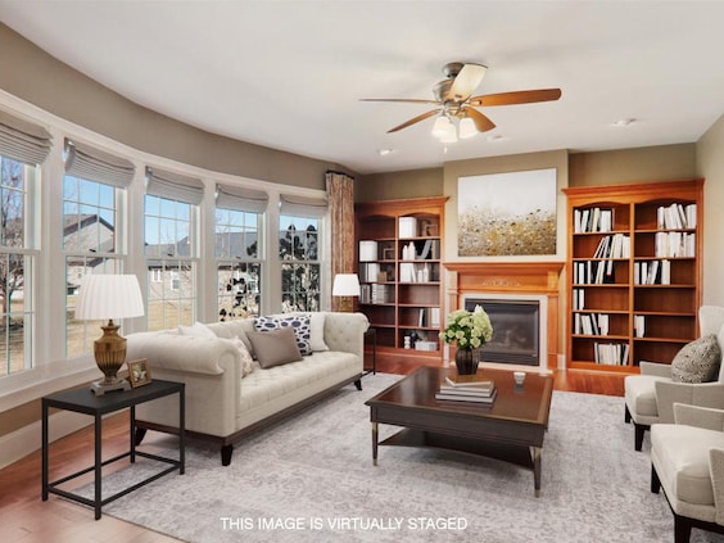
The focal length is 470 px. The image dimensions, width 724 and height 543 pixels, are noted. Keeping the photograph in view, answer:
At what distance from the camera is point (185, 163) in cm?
488

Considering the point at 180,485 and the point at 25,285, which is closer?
the point at 180,485

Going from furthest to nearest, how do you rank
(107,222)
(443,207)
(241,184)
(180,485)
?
(443,207) → (241,184) → (107,222) → (180,485)

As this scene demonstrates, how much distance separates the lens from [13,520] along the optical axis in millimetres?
2317

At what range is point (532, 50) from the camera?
3.34 metres

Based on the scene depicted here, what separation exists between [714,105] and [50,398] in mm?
5810

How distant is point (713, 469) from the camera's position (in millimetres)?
2004

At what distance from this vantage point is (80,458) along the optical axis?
3084 mm

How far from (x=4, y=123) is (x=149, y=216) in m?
1.69

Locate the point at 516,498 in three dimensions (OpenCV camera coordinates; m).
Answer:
(0.86, 1.27, 2.67)

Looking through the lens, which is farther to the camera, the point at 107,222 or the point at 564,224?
the point at 564,224

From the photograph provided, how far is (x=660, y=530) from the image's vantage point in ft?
7.78

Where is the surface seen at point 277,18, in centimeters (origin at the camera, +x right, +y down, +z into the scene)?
(-52, -156, 288)

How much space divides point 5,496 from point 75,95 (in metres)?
2.84

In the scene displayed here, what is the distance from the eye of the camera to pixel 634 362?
6.00 metres

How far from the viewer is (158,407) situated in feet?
10.5

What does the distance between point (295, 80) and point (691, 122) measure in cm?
410

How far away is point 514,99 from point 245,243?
141 inches

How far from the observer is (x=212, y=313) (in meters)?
5.21

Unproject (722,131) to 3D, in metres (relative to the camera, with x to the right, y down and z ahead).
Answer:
(3.53, -1.37, 4.77)

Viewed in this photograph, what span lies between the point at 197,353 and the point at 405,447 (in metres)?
1.57

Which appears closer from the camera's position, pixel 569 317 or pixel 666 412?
pixel 666 412

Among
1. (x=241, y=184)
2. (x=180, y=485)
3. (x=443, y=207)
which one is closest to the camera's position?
(x=180, y=485)
